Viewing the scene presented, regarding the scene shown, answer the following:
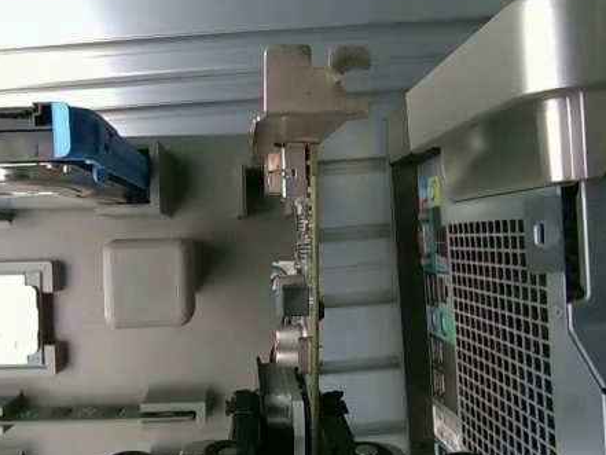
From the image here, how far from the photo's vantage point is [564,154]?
0.562ft

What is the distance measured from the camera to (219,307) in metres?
0.311

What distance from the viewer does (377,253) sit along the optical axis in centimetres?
32.8

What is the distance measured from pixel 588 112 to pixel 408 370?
0.613 feet

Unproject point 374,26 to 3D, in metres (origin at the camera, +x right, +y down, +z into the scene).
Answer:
(0.042, -0.119, 0.330)

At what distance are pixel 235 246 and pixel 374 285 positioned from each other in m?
0.086

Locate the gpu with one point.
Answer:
(298,264)

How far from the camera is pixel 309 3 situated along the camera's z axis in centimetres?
32.7

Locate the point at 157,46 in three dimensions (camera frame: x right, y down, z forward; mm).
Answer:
(-87, -108, 318)

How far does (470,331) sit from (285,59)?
0.175 metres

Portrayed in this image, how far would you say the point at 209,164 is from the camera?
0.313m

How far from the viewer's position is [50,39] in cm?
31.2

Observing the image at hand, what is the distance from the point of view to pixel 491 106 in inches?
7.35

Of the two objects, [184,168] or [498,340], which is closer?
[498,340]

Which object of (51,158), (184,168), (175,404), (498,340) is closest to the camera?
(51,158)

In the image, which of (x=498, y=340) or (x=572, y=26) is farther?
(x=498, y=340)

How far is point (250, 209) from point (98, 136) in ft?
0.482

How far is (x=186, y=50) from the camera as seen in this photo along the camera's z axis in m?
0.320

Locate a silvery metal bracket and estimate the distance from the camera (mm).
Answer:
(303,99), 124 mm
